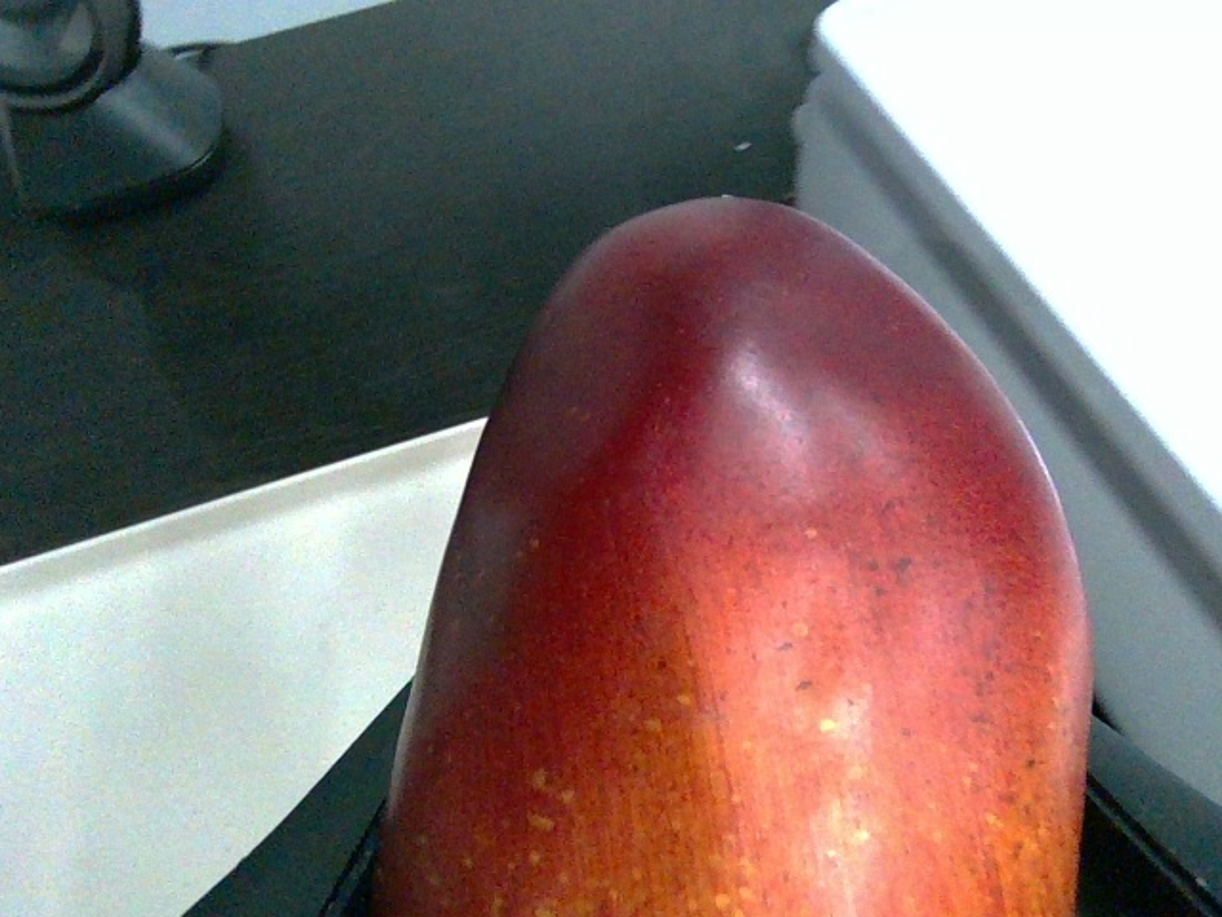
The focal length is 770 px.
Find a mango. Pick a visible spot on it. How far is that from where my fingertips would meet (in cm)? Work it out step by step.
Where the fingertips would meet: at (695, 649), depth ≈ 10.0 cm
Mango: at (764, 612), depth ≈ 5.8 cm
Forward = object depth - fingertip depth = 5.8 - 10.0 = -4.2 cm
Right of the fingertips ≈ 0.2 cm
Down from the fingertips ≈ -1.2 cm
Distance = √(forward² + right² + down²) = √((-4.2)² + 0.2² + (-1.2)²) = 4.4 cm
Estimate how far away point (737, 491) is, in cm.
6.1
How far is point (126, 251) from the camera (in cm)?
35.5
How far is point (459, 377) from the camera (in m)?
0.288
